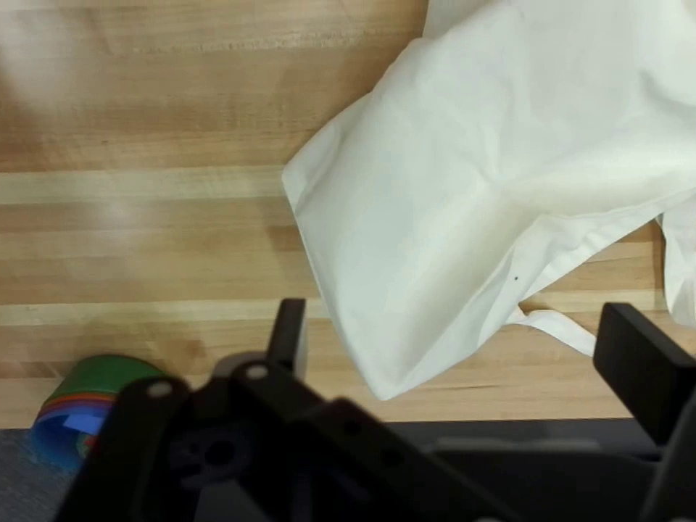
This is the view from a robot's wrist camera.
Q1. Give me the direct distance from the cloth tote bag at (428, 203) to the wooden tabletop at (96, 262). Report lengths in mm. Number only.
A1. 281

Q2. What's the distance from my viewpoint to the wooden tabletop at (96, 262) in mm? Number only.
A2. 418

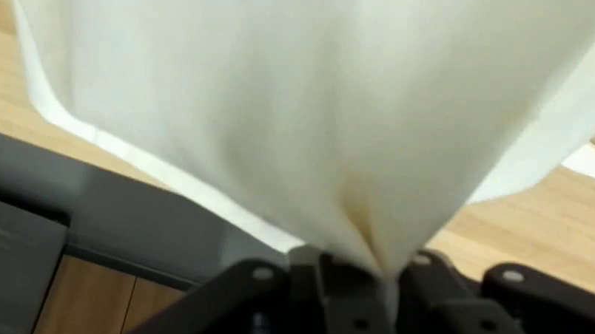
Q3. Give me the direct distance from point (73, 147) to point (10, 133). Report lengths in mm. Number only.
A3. 45

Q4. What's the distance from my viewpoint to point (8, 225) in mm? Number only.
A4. 2168

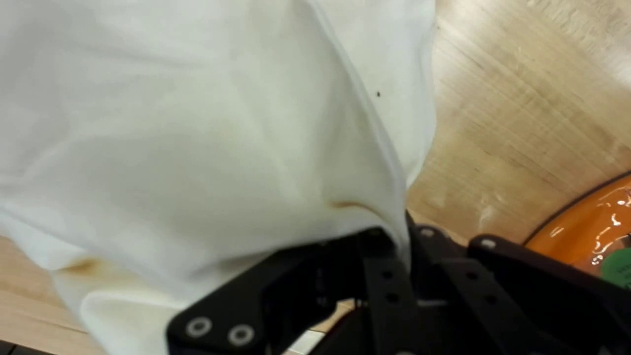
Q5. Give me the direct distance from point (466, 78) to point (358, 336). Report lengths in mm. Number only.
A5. 208

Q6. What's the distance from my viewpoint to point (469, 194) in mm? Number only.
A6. 292

